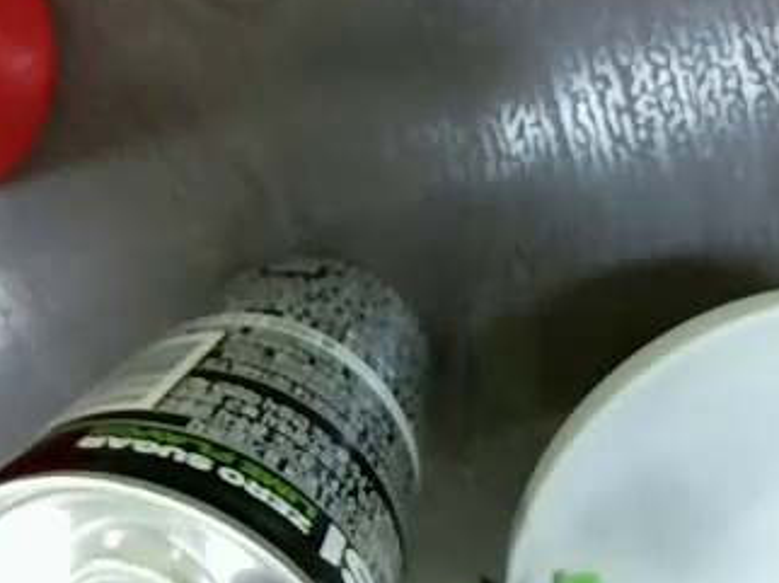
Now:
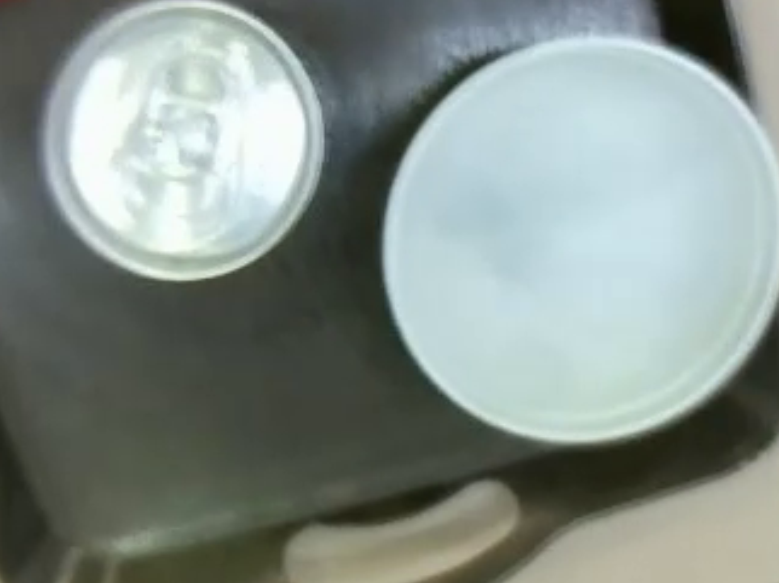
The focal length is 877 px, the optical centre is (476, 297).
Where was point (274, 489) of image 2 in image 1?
out of view
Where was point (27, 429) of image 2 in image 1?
out of view
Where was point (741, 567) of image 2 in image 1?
out of view
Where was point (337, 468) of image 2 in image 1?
out of view
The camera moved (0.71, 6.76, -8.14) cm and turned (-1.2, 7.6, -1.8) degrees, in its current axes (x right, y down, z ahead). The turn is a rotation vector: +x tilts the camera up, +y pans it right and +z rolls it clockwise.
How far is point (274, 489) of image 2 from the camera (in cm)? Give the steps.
Match in image 1: out of view, so can't triangulate
Estimated depth ≈ 29.8 cm
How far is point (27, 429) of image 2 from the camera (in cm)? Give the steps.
Match in image 1: out of view, so can't triangulate
Estimated depth ≈ 27.8 cm
